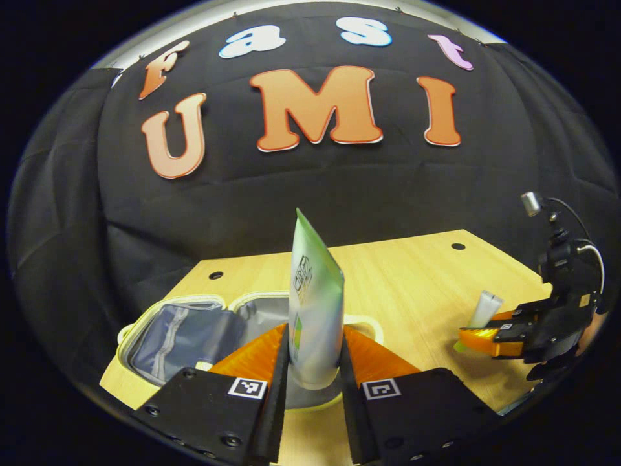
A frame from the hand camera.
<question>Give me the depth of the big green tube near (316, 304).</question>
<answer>9.0 centimeters.</answer>
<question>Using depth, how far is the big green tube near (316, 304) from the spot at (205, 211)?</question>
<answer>74.5 centimeters.</answer>
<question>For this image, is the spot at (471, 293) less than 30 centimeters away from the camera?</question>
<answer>No.</answer>
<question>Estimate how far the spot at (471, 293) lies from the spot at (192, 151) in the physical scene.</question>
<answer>101.7 centimeters.</answer>
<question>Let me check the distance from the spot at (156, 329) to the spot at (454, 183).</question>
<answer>110.8 centimeters.</answer>
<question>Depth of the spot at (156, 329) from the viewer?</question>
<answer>34.8 centimeters.</answer>
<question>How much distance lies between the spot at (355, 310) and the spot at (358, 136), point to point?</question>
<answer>57.9 centimeters.</answer>
